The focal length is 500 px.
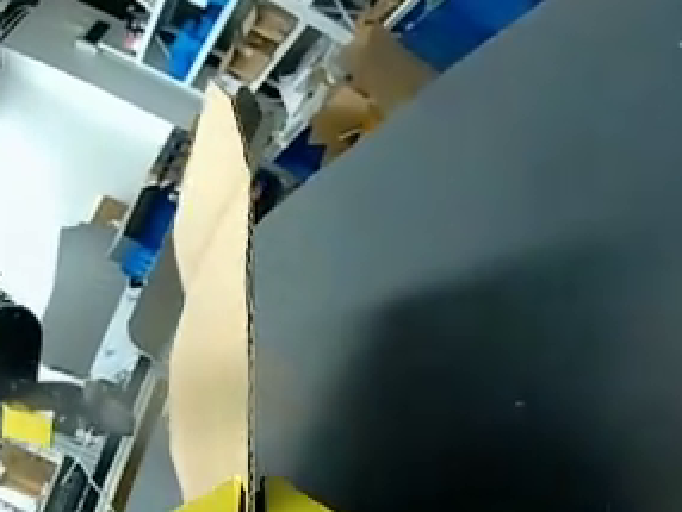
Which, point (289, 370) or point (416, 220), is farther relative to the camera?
point (289, 370)

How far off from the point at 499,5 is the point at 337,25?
1075mm

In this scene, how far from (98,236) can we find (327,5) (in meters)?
2.07

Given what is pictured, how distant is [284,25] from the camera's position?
281.7 centimetres

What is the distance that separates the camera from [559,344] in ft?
0.68

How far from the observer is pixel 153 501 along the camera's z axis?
21.98 inches

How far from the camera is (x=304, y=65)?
3.31 metres

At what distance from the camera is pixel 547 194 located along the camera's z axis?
260 mm

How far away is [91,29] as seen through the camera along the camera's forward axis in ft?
10.61

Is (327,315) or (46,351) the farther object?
(46,351)

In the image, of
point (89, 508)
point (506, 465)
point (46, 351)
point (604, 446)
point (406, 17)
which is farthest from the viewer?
point (46, 351)

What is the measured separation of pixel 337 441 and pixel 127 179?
3516 millimetres

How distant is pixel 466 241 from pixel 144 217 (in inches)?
82.75

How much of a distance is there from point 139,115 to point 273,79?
1.02 meters

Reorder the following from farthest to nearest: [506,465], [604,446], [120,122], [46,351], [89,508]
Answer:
[120,122] → [46,351] → [89,508] → [506,465] → [604,446]

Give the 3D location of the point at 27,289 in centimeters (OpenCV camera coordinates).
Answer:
(-203.5, 18.5, 282.5)

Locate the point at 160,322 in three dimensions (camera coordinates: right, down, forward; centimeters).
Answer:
(-65.5, 24.0, 174.3)

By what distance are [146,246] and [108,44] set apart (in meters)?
2.10

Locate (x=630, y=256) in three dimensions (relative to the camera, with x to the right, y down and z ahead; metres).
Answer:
(0.128, -0.003, 0.194)

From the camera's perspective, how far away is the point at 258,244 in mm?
717

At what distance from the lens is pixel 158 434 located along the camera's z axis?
0.69 m

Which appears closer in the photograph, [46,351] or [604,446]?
[604,446]

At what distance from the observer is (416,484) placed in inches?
9.23
